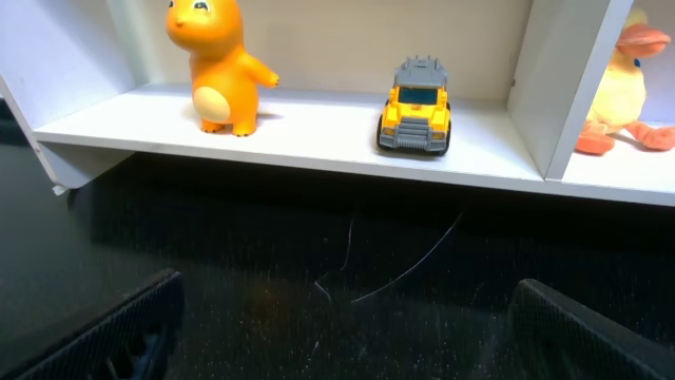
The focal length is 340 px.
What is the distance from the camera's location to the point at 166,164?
50.2cm

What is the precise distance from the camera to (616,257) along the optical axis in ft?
1.05

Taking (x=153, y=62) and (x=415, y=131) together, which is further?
(x=153, y=62)

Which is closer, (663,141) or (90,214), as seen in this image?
(663,141)

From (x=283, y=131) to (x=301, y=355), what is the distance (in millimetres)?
217

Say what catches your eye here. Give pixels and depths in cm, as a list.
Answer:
- truck (419, 106): 28.6 cm

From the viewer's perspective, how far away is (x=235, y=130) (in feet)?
1.15

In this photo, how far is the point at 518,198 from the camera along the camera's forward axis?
402mm

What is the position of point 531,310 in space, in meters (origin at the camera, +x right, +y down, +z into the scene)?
(0.047, 0.028, 0.079)

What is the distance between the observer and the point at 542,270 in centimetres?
30.9

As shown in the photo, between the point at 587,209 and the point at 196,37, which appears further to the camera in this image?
the point at 587,209

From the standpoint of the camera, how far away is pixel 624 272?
0.996 ft

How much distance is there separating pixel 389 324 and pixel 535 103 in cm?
23.9

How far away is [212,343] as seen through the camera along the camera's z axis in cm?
25.6

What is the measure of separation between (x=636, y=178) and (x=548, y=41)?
13.4cm

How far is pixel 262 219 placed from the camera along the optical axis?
1.268ft

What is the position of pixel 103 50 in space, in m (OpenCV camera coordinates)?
(-0.308, -0.191, 0.462)

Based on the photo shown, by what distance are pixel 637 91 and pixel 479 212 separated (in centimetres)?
17.5
